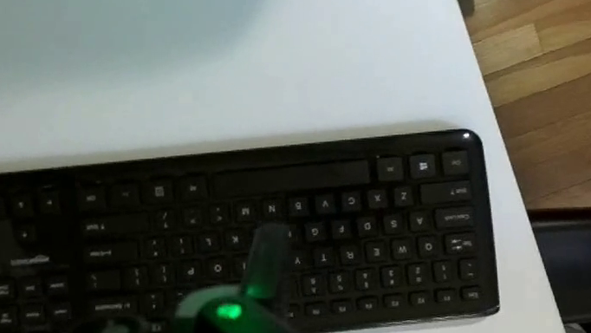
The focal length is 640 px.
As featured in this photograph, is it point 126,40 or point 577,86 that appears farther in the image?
point 577,86

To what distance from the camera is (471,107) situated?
0.466 m

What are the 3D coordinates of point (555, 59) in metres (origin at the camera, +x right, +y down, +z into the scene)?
(0.480, -0.198, 1.153)

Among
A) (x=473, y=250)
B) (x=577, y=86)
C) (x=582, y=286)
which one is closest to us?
(x=473, y=250)

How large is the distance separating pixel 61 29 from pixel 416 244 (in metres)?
0.299

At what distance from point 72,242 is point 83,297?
4.0cm

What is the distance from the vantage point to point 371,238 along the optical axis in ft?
1.498

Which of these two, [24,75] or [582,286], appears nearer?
[24,75]

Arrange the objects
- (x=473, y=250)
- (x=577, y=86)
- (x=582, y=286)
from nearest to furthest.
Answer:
(x=473, y=250) → (x=582, y=286) → (x=577, y=86)

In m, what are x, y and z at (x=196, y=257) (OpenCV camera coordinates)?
(-0.071, 0.066, 0.461)

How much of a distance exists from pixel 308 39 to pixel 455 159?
5.43 inches

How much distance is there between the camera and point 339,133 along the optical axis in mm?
470

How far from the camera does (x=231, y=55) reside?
46.9cm

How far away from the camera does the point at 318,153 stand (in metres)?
0.459

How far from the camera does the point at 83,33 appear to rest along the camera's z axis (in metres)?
0.471

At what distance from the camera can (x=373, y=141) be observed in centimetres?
45.8

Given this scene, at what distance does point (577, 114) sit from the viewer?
1159mm

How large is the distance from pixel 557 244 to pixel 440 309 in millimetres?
139

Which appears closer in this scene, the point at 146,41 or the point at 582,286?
the point at 146,41

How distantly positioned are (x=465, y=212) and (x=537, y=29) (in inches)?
32.37

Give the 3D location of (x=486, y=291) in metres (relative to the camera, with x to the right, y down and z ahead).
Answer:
(0.139, 0.091, 0.453)

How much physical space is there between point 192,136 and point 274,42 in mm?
91

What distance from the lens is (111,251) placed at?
0.459 metres
